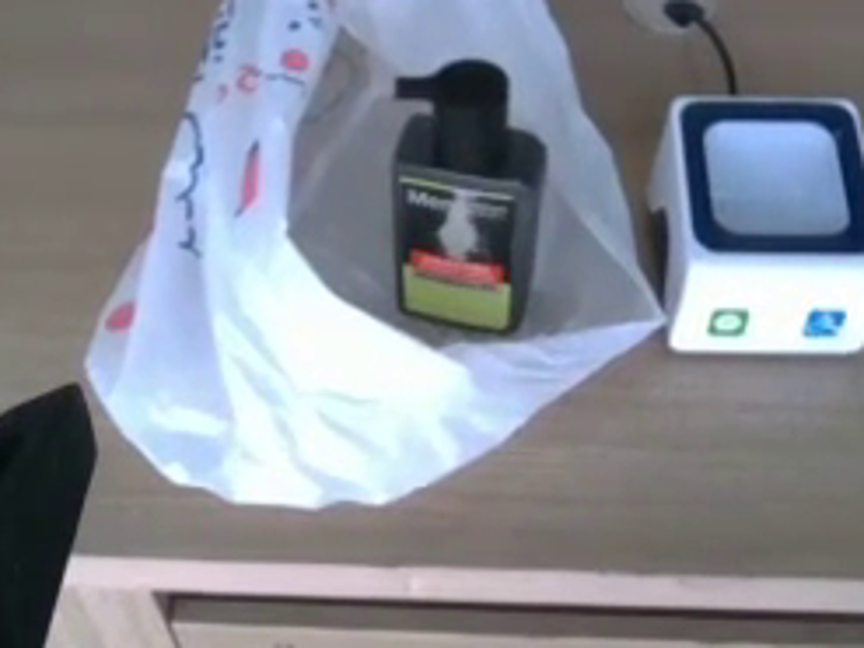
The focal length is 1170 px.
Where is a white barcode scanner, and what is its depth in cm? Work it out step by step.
Location: (764, 187)
Opposite edges: (767, 99), (767, 352)
Span in pixels = 352 - 99 = 253 px
Actual span ≈ 12.1 cm
Depth = focal length · actual span / span in pixels = 1170 · 12.1 / 253 = 56.0 cm
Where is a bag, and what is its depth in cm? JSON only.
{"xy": [299, 397], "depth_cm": 43.7}
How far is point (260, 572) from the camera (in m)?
0.487
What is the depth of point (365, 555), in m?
0.485
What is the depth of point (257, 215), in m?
0.418
